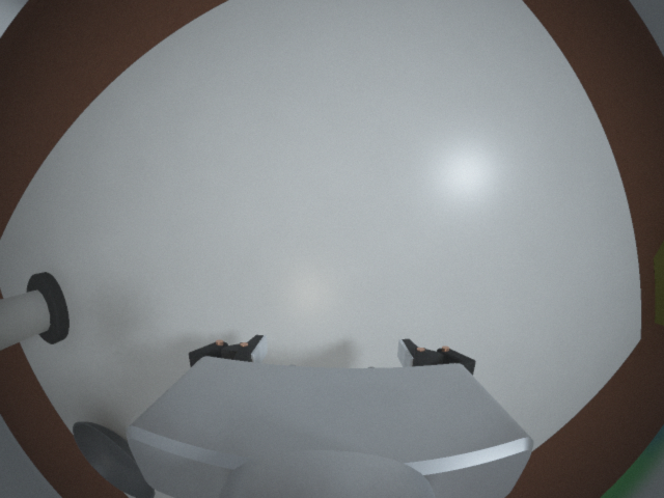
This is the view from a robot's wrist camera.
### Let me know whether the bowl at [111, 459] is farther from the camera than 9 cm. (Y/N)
Y

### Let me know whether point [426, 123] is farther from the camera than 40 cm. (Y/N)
N

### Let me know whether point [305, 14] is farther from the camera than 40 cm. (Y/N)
N

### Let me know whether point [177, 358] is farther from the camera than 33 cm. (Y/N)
N

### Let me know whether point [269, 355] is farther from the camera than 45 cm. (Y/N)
N

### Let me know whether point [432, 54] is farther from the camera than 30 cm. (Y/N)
N

